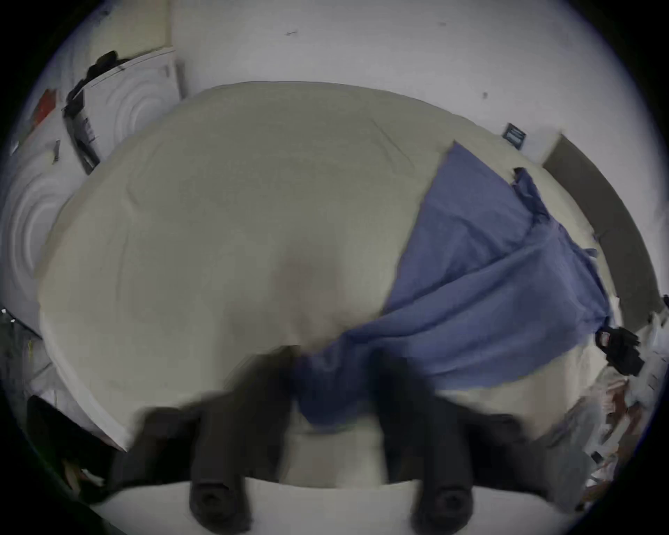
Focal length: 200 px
What is the distance between the camera and pixel (340, 160)?
24.0 centimetres

How far would I have to move to get from pixel (340, 160) to pixel (376, 227) in a straight line?
12.0 centimetres

How far does pixel (184, 276) lie from the point of view of this shot?
14.8 centimetres

Range to pixel (376, 227)?
18.9 centimetres

At what distance from the camera does pixel (440, 135) appear?
36.9 centimetres

Is pixel (187, 232) less than 7.7 centimetres from the camera?
no

